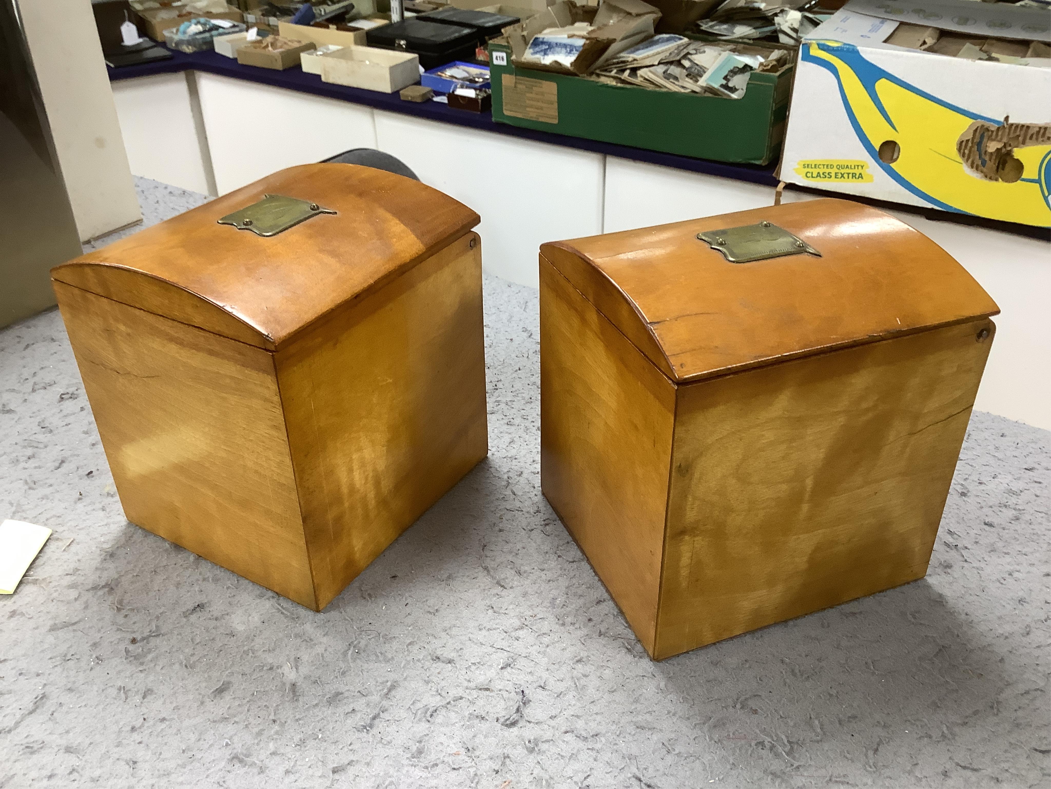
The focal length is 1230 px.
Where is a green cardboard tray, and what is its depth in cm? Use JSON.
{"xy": [646, 113], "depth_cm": 167.2}
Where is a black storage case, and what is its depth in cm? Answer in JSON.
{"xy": [426, 40], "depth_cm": 206.5}
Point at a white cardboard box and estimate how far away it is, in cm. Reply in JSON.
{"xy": [371, 68], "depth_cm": 197.1}
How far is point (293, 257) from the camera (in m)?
1.18
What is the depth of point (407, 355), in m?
1.26
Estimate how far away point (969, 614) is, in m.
1.24
